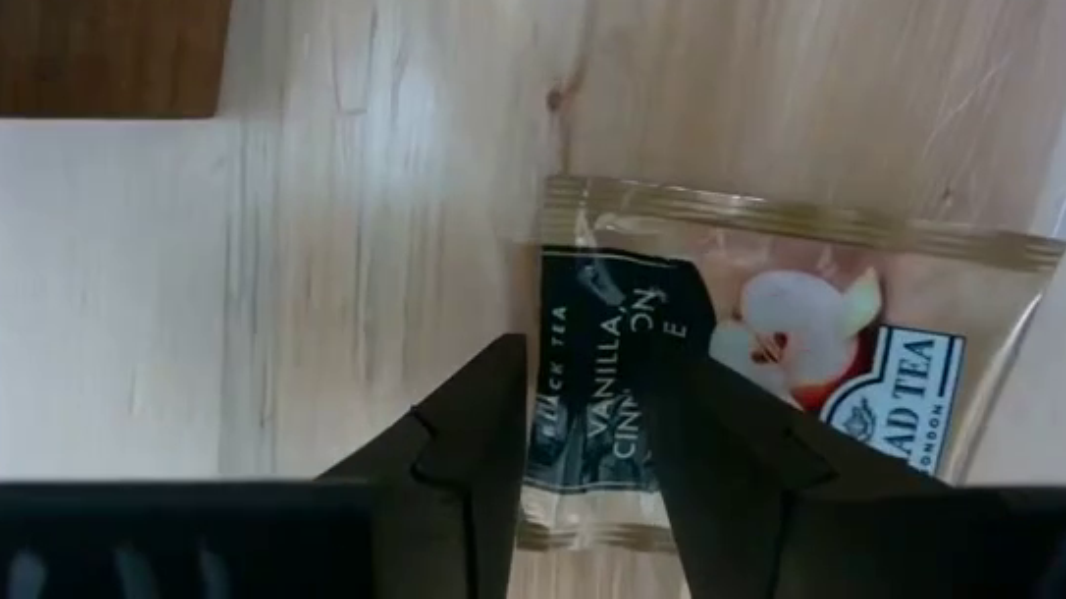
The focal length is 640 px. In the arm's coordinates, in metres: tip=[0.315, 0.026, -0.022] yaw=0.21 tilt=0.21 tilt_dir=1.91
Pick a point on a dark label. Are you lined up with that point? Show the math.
Dark label: pixel (586, 391)
Spot straight below the gripper: (591, 362)
Gap right in the image ~ -0.002 m
Gap up in the image ~ 0.001 m
Image right, in the arm's axes = (cos(yaw), sin(yaw)) = (cos(0.21), sin(0.21)) = (0.978, 0.208)
Image up, in the arm's axes = (-sin(yaw), cos(yaw)) = (-0.208, 0.978)
Move = gap right * image right + gap up * image up = -0.002 * (0.978, 0.208) + 0.001 * (-0.208, 0.978) = (-0.002, 0.001) m
New position = tip + move = (0.315, 0.026) + (-0.002, 0.001) = (0.313, 0.027) m
Distance to move = sqrt((-0.002)**2 + 0.001**2) = 0.002 m
Lined up (within 0.02 m)? 0.002 < 0.02, so yes
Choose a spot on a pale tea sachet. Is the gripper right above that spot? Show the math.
Pale tea sachet: pixel (786, 325)
Spot straight below the gripper: (591, 362)
Gap right in the image ~ 0.027 m
Gap up in the image ~ 0.012 m
Image right, in the arm's axes = (cos(yaw), sin(yaw)) = (cos(0.21), sin(0.21)) = (0.978, 0.208)
Image up, in the arm's axes = (-sin(yaw), cos(yaw)) = (-0.208, 0.978)
Move = gap right * image right + gap up * image up = 0.027 * (0.978, 0.208) + 0.012 * (-0.208, 0.978) = (0.024, 0.017) m
New position = tip + move = (0.315, 0.026) + (0.024, 0.017) = (0.339, 0.043) m
Distance to move = sqrt(0.024**2 + 0.017**2) = 0.029 m
Lined up (within 0.02 m)? 0.029 >= 0.02, so no
